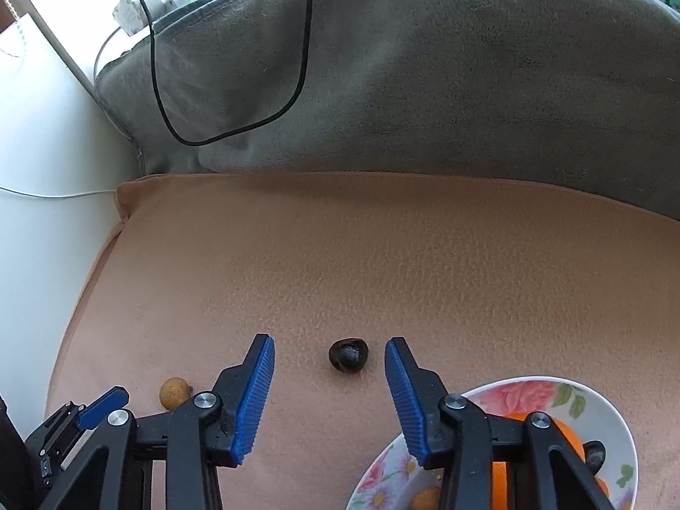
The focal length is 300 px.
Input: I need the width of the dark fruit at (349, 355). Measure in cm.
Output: 2.5 cm
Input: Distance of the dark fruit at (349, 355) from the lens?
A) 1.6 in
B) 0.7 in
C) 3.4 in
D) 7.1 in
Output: D
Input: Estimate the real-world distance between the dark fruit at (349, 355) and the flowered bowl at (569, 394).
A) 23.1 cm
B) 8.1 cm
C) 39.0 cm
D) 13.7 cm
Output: D
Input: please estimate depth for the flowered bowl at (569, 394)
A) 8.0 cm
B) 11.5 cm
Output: B
